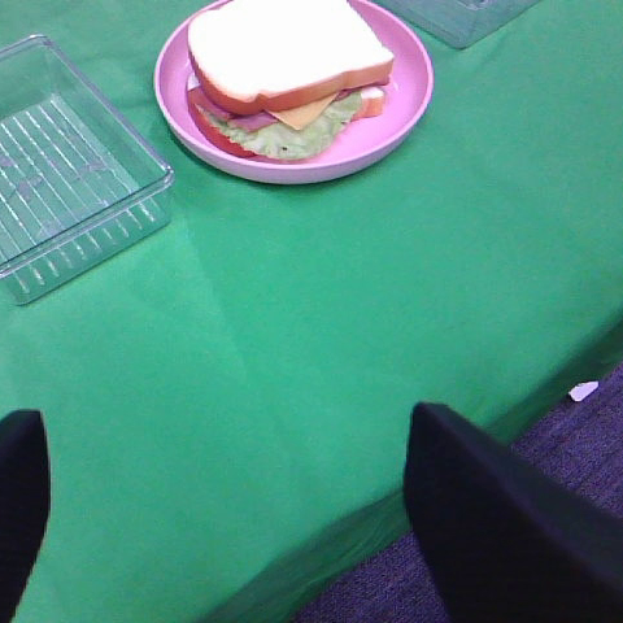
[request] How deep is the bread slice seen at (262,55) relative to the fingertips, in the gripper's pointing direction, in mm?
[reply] 393 mm.
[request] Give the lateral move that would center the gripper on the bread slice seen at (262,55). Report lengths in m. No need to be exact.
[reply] Right by 0.03 m.
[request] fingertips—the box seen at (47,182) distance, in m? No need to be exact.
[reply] 0.40 m.
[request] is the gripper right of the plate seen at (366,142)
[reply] No.
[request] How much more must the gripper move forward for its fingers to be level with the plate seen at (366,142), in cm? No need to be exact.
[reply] 38 cm.
